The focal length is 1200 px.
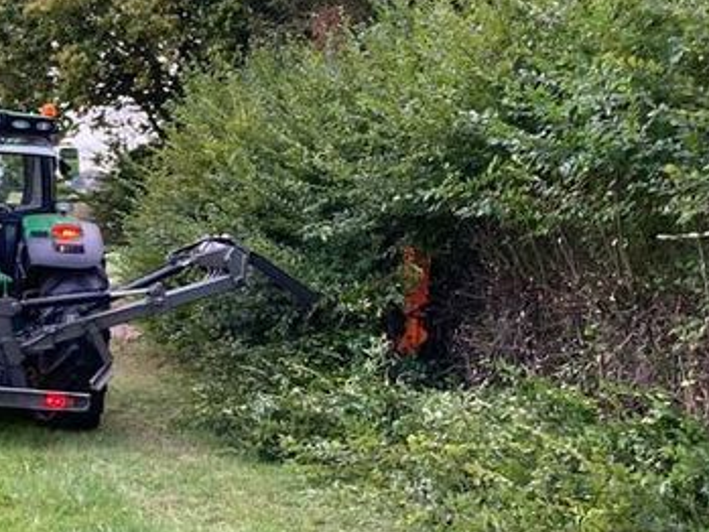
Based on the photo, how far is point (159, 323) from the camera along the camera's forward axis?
10.1 metres

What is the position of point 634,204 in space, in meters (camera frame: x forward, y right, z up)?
(5.08, 1.18, 0.26)

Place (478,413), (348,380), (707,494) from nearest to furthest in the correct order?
(707,494)
(478,413)
(348,380)

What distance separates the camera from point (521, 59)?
6.18 meters

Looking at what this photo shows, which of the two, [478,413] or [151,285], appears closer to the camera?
[478,413]

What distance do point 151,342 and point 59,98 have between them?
9127 millimetres

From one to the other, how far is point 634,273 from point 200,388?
12.6 feet

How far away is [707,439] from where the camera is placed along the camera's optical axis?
187 inches

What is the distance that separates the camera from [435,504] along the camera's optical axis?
5494mm

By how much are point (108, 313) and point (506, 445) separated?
3021 millimetres

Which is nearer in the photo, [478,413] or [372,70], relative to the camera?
[478,413]

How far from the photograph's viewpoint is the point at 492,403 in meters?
5.93

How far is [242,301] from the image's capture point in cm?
826

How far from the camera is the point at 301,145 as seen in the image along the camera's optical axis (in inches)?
324

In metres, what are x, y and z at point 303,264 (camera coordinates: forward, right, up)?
(7.87, -0.34, 0.00)

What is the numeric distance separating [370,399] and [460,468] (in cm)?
135

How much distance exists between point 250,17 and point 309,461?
1283 centimetres

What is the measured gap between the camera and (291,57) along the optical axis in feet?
35.8

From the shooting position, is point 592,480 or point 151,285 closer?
point 592,480

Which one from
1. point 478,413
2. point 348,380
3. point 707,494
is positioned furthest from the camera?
point 348,380

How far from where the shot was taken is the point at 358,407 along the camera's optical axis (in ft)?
22.0

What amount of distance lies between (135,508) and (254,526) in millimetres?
675

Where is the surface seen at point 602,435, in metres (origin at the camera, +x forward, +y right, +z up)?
(5.00, 1.04, -0.71)
